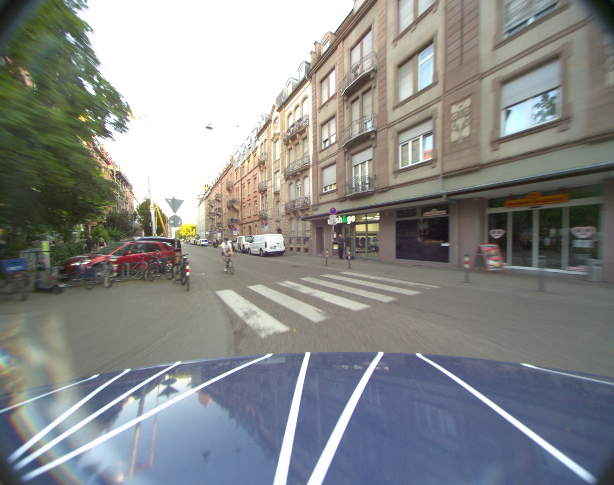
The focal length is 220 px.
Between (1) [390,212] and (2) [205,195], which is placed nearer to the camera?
(1) [390,212]

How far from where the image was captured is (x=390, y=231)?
39.3ft

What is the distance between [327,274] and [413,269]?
4178mm

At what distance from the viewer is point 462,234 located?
29.5 feet

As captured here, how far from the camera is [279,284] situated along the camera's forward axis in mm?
8033

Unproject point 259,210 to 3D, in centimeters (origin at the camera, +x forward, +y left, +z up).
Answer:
(3003, 680, 480)

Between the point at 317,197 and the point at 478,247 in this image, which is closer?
the point at 478,247

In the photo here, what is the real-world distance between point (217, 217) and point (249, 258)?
43335 millimetres

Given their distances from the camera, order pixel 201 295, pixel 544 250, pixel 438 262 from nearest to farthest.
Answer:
pixel 201 295
pixel 438 262
pixel 544 250

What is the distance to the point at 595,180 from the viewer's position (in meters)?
5.68

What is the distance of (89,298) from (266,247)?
40.4 feet

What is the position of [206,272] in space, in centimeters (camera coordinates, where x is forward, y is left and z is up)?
(1179, 557, -152)

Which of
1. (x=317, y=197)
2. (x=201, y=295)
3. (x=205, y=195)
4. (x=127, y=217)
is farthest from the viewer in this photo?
(x=205, y=195)

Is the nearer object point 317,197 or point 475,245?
point 475,245

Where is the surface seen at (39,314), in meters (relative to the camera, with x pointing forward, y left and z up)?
(4.81, 6.00, -1.55)

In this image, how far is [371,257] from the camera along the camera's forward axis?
13413 millimetres

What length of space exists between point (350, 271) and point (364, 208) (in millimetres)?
5375

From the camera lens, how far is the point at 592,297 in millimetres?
5306

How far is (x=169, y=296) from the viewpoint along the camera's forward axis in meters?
6.50

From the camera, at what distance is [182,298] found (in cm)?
629

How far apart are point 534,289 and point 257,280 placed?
8920 mm

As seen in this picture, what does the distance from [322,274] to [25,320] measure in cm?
826

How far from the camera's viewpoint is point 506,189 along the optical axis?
23.0 ft
